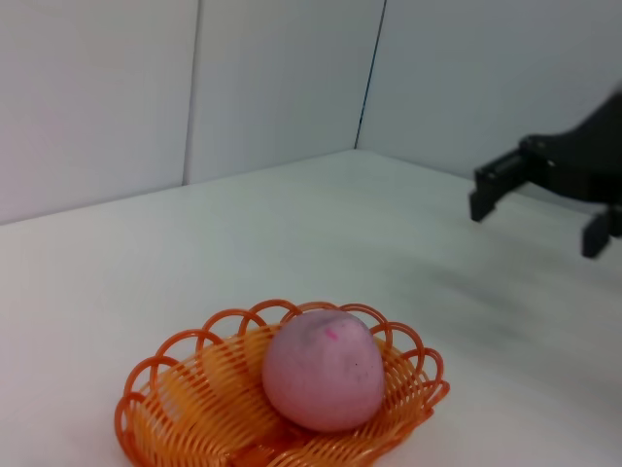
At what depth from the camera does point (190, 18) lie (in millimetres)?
550

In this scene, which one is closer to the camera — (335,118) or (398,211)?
(398,211)

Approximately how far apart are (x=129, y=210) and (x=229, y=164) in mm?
164

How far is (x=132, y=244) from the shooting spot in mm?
477

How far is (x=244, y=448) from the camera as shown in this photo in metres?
0.28

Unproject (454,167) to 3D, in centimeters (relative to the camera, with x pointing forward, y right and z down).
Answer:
(85.6, 21.6, -9.9)

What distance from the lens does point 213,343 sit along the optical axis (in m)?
0.31

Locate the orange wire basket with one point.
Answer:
(184,410)

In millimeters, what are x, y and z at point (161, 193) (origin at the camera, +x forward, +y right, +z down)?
(599, -144, -44)

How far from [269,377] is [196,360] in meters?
0.04

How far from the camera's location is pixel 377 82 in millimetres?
875

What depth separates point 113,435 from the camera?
0.924 feet

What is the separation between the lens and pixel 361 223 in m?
0.61

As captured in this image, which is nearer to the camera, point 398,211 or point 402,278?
point 402,278

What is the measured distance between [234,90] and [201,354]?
0.40m

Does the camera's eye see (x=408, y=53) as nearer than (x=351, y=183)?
No

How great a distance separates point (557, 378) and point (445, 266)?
0.546 ft

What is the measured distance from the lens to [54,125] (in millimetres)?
476

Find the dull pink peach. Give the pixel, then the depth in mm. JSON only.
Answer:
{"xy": [323, 372], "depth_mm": 284}
